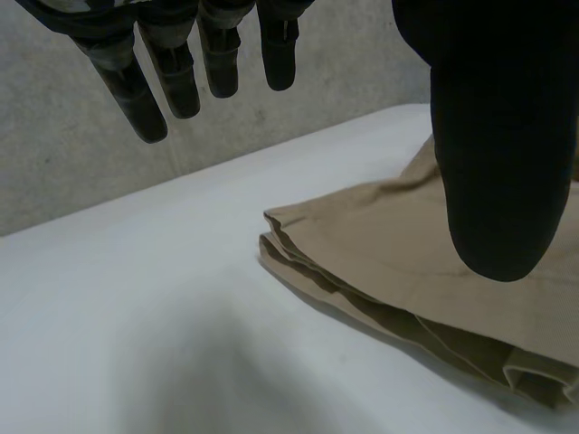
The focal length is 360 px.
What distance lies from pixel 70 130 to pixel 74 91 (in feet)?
0.218

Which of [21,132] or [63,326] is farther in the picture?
[21,132]

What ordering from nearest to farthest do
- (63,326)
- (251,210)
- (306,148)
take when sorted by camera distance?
(63,326) → (251,210) → (306,148)

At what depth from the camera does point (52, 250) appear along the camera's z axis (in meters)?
0.526

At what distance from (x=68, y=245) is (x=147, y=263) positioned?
6.77 inches

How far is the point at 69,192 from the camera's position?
2.089ft

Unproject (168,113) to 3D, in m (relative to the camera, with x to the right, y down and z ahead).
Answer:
(-0.238, -0.209, 0.692)

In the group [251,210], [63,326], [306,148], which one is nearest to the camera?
[63,326]

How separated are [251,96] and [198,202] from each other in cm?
30.0

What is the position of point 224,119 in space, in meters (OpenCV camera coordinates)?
(-0.140, -0.214, 0.757)

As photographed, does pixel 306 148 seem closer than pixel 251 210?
No

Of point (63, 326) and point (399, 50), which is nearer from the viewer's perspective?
point (63, 326)

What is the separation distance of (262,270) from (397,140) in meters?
0.473

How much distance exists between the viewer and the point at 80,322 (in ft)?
1.216

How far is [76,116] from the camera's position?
24.14 inches

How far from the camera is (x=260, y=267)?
410 mm

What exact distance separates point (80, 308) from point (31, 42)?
450 mm

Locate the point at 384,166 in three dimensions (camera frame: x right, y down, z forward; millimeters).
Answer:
(165, -93, 619)

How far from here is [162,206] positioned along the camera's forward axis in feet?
2.012

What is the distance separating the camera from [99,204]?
66.5 centimetres

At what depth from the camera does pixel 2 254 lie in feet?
1.764

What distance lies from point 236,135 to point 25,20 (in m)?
0.393

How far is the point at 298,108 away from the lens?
845mm
